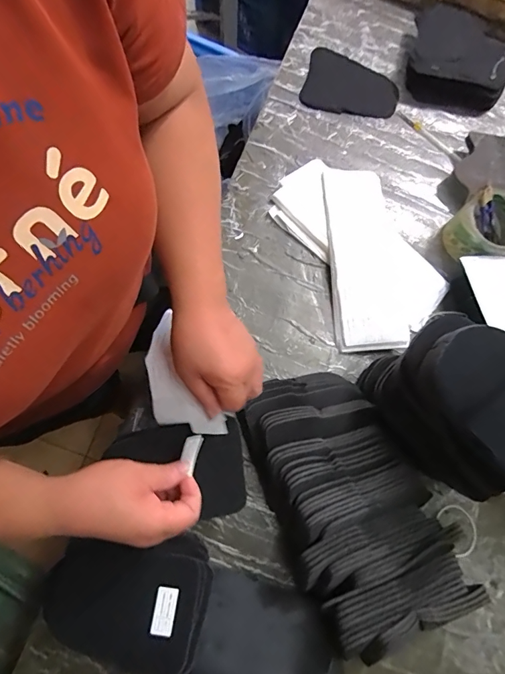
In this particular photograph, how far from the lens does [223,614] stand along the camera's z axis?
435mm

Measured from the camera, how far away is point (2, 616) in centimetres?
68.8

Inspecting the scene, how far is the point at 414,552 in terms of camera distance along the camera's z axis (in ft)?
1.346

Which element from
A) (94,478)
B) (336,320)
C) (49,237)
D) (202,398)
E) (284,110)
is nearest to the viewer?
(49,237)

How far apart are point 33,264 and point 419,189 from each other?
1.837 ft

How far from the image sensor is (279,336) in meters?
0.538

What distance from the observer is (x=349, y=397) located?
0.493m

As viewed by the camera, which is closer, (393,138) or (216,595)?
(216,595)

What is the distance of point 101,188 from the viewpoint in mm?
235

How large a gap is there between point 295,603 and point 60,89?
51.6cm

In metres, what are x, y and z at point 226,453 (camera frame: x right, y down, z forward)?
(-0.029, 0.130, 0.446)

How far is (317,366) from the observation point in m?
0.534

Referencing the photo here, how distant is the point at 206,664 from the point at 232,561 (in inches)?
3.82

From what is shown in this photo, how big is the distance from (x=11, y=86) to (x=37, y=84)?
1.2 cm

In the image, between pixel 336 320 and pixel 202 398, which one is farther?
pixel 336 320

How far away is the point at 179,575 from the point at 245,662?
109 millimetres

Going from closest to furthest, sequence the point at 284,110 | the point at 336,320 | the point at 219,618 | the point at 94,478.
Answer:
the point at 94,478
the point at 219,618
the point at 336,320
the point at 284,110

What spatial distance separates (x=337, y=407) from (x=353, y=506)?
0.109m

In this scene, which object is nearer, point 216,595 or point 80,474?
point 80,474

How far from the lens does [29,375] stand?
0.259 metres

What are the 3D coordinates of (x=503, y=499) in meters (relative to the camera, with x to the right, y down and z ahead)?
(0.318, 0.205, 0.507)

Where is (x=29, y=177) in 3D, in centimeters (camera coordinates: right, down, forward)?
(-11.3, -8.1, 20.4)

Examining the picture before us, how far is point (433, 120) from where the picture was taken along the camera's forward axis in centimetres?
62.2
